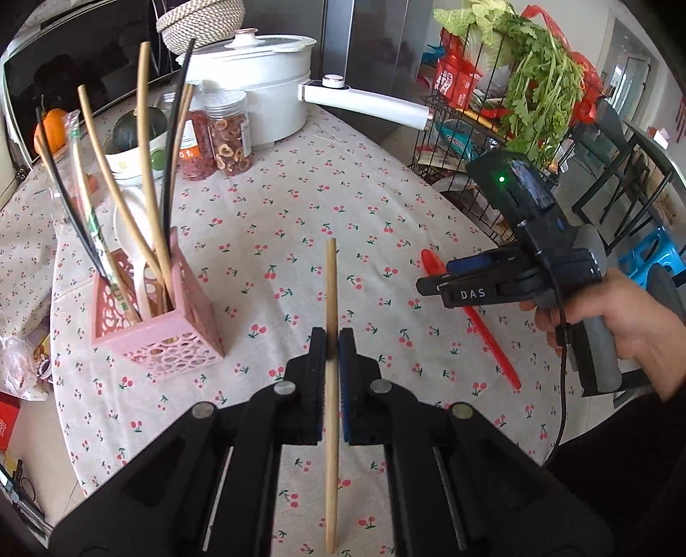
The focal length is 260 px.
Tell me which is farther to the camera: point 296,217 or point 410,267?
point 296,217

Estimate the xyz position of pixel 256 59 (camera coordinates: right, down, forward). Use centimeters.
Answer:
(-10.0, -28.2, 26.0)

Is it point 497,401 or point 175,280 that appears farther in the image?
point 497,401

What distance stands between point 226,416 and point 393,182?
37.6cm

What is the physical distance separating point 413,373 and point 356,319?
74 mm

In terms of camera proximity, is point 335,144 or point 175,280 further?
point 335,144

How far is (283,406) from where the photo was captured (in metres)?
0.068

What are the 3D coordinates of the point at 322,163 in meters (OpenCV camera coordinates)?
(-0.014, -0.164, 0.387)

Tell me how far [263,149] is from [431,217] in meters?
0.290

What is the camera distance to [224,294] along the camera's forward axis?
24.9 cm

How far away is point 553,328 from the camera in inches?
5.68

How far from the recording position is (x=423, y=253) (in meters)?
0.286

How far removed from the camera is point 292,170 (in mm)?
372

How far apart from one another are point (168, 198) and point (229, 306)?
0.134 meters

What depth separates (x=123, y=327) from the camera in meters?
0.146

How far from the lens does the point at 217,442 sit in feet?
0.181

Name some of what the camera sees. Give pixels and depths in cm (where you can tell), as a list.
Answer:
- wooden chopstick (330,309)
- pink lattice utensil holder (163,334): 14.0 cm
- white electric pot (257,86): 29.6 cm
- red spoon (489,339): 23.0 cm

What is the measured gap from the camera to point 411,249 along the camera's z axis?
301mm
